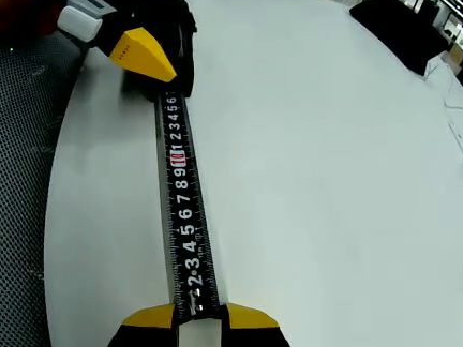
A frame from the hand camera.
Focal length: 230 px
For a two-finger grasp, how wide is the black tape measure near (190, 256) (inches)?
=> Approx. 0.9 inches.
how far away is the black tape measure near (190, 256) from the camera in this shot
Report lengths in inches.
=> Approx. 4.6 inches.
